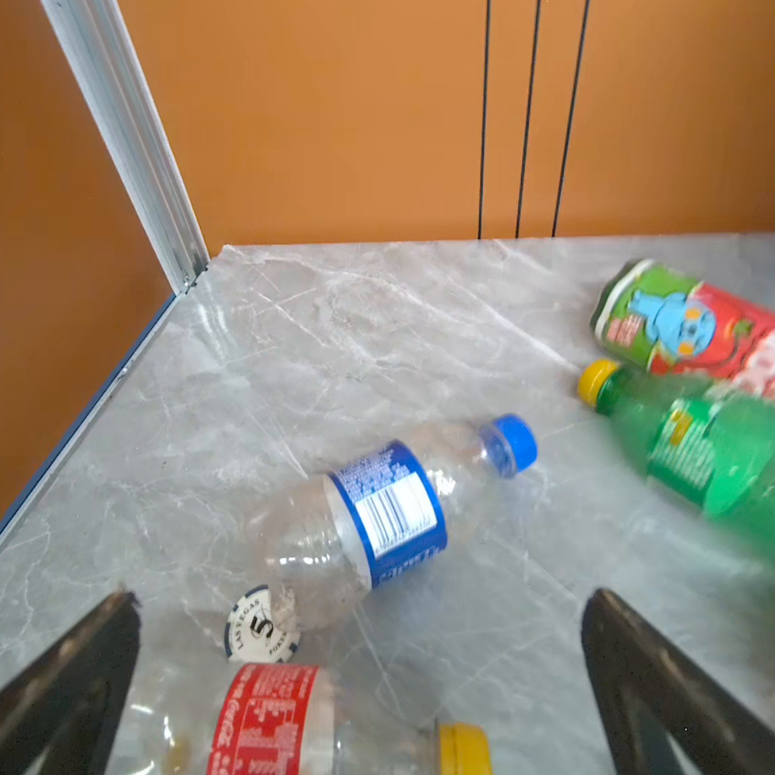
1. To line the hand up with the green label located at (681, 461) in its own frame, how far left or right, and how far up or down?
16.1 cm to the right, 5.8 cm down
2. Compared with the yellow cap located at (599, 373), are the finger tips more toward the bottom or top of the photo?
bottom
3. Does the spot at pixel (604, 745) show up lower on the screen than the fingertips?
yes
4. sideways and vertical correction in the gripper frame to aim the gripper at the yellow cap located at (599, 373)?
15.1 cm to the right, 5.0 cm down
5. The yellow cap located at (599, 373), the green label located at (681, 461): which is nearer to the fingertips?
the green label
